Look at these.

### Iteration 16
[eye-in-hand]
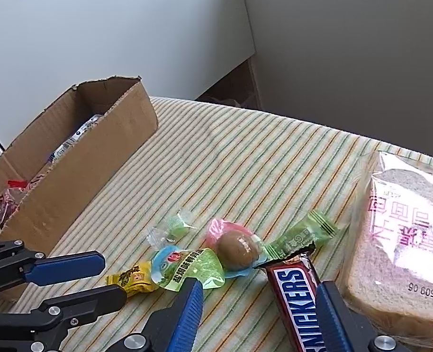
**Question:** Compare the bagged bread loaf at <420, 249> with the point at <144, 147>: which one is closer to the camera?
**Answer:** The bagged bread loaf at <420, 249>


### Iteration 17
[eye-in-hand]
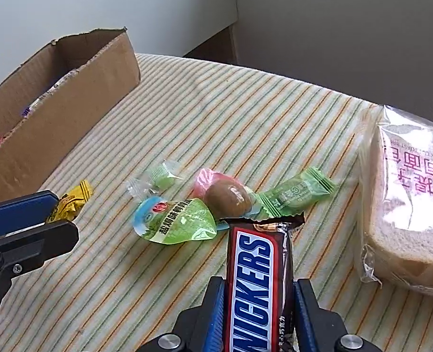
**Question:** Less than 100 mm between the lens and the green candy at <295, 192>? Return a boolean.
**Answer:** False

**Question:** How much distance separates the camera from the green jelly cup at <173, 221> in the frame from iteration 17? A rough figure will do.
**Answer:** 160 mm

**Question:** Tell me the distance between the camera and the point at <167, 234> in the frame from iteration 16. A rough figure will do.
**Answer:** 213 mm

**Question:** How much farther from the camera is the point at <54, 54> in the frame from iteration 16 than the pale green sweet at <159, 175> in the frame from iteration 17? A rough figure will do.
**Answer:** 179 mm

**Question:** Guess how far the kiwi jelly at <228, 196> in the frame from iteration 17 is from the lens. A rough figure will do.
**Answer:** 169 mm

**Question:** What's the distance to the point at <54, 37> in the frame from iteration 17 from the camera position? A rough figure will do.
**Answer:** 362 mm

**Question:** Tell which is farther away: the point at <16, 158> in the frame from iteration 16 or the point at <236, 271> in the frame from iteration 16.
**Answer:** The point at <16, 158> in the frame from iteration 16

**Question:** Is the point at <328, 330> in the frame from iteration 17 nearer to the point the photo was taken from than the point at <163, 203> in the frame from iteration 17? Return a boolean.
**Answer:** True

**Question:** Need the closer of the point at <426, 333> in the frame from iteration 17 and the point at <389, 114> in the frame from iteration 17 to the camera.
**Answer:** The point at <426, 333> in the frame from iteration 17

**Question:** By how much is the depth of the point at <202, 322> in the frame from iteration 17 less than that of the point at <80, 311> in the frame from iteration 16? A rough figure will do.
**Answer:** 52 mm

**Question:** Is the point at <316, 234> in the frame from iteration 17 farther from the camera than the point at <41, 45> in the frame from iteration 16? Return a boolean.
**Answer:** False

